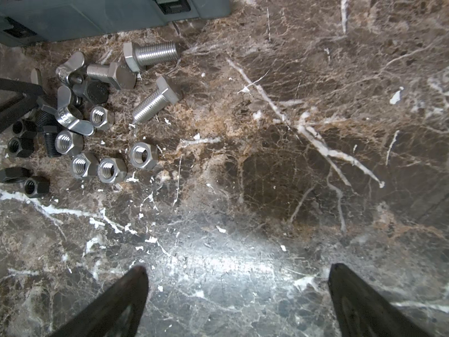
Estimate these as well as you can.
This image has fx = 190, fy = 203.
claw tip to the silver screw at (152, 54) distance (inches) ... 7.7
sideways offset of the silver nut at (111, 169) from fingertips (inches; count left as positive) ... 5.4
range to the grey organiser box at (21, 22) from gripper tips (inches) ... 12.3
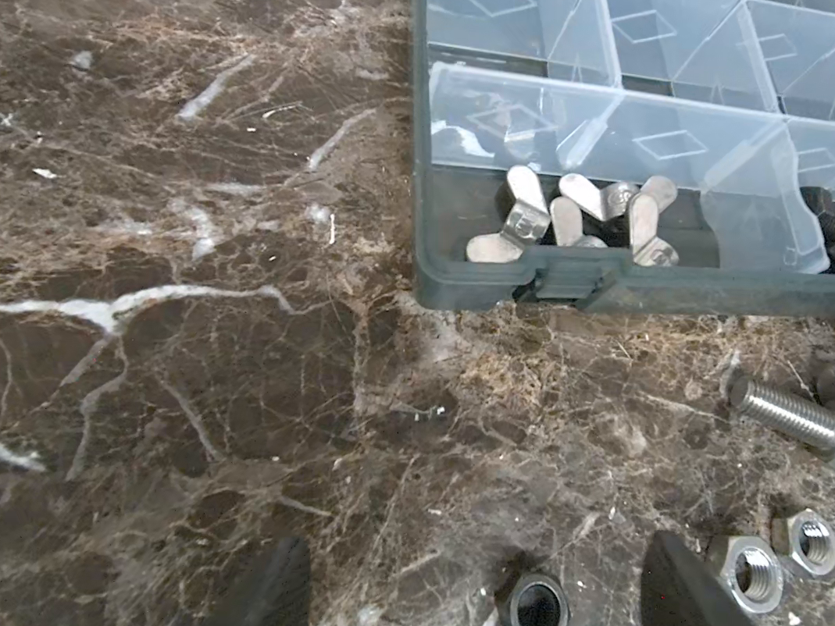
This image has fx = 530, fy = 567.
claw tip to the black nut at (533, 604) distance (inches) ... 3.9
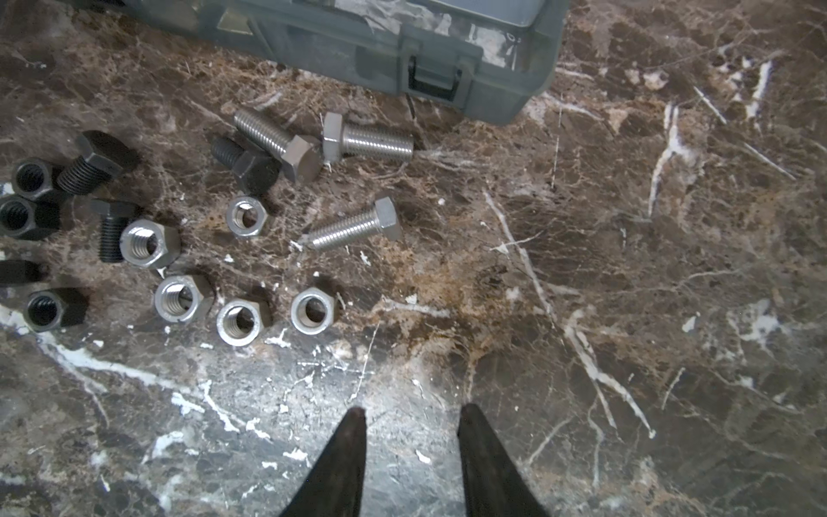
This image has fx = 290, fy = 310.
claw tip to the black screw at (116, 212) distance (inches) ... 7.3
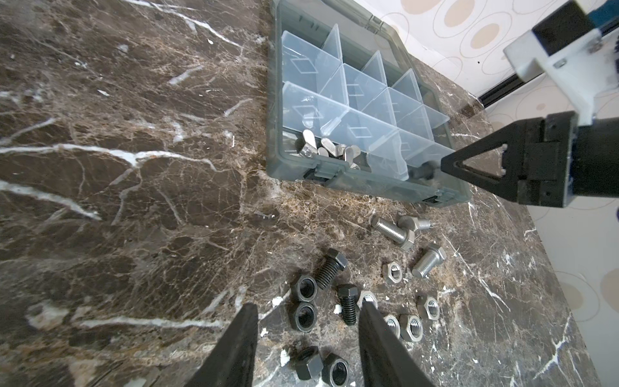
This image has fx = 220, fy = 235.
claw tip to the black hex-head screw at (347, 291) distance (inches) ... 4.7
